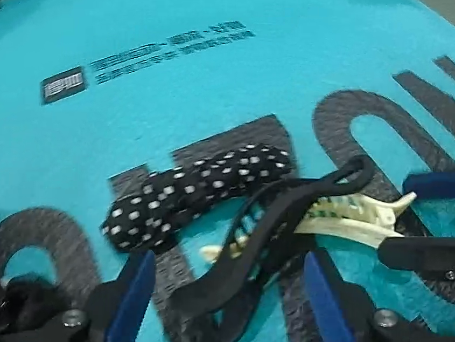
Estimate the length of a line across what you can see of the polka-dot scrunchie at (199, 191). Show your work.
Real size ~ 9.4 cm
Edge pixels: (109, 241), (266, 145)
Size in pixels = sqrt((266 - 109)**2 + (241 - 145)**2) = 184 px
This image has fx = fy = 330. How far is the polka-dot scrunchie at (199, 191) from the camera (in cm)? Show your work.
Distance = focal length * real size / size in pixels = 330 * 9.4 / 184 = 16.9 cm
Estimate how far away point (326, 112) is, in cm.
21.5
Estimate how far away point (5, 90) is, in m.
0.24
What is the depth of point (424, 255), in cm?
12.1
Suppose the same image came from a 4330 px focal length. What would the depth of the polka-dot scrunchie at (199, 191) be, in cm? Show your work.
Distance = focal length * real size / size in pixels = 4330 * 9.4 / 184 = 221.2 cm
